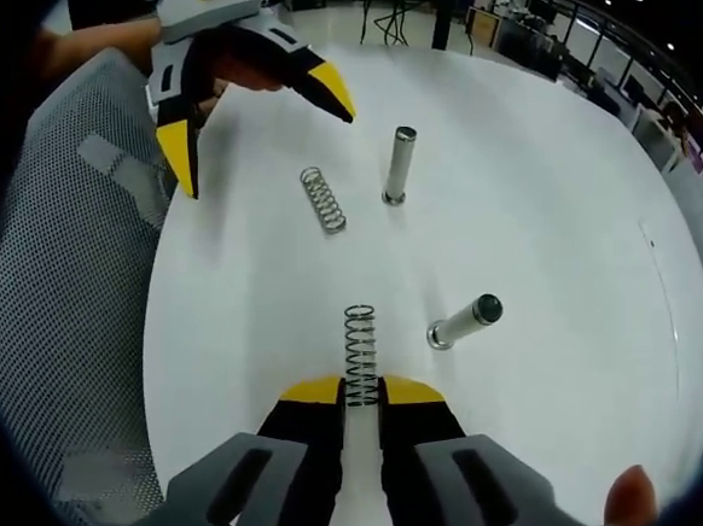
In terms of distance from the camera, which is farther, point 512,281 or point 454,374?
point 512,281

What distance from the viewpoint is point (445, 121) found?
0.752 ft

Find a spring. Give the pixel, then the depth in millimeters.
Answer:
(361, 337), 132 millimeters

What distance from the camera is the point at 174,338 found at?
0.423 ft

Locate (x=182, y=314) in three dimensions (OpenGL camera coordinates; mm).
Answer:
(-108, -32, -136)

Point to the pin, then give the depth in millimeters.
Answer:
(464, 321), 93 millimeters

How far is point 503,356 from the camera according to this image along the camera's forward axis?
0.125m

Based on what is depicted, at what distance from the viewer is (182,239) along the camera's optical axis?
162 millimetres

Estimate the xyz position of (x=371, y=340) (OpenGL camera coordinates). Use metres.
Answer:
(0.011, -0.041, -0.131)

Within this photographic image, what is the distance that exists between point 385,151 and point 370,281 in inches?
4.66

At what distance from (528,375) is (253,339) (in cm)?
16.6

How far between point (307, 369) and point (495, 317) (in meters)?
0.094

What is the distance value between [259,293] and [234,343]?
3.3cm

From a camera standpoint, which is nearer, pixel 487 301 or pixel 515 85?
pixel 487 301

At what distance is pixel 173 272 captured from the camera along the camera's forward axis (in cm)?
15.0

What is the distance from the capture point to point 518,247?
15.9 cm

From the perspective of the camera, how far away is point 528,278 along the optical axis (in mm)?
148

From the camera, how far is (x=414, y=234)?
16.2 cm
